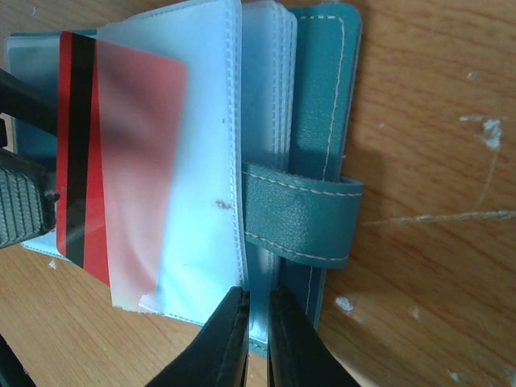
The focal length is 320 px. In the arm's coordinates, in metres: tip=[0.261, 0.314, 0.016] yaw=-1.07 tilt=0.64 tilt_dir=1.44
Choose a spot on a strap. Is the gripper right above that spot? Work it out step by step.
Strap: at (298, 213)
Where the gripper would land: (262, 299)
Gap right in the image ≈ 0.016 m
Gap up in the image ≈ 0.029 m
Image right, in the arm's axes = (cos(yaw), sin(yaw)) = (cos(-1.07), sin(-1.07)) = (0.480, -0.877)
Image up, in the arm's axes = (-sin(yaw), cos(yaw)) = (0.877, 0.480)
Move = gap right × image right + gap up × image up = 0.016 × (0.480, -0.877) + 0.029 × (0.877, 0.480) = (0.033, 0.000) m
New position = tip + move = (0.261, 0.314) + (0.033, 0.000) = (0.294, 0.314) m
Distance to move = √(0.033² + 0.000²) = 0.033 m
Lined up (within 0.02 m)? 0.033 ≥ 0.02, so no
